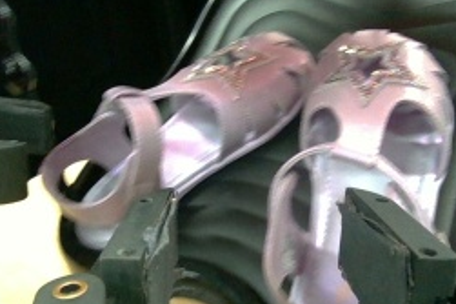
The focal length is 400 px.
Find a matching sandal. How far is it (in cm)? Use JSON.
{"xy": [231, 99], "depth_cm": 21.2}
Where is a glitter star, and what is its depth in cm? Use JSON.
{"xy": [228, 64], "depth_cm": 22.2}
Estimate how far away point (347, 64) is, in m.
0.190
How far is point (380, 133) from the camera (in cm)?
15.6
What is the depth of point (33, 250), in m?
0.403
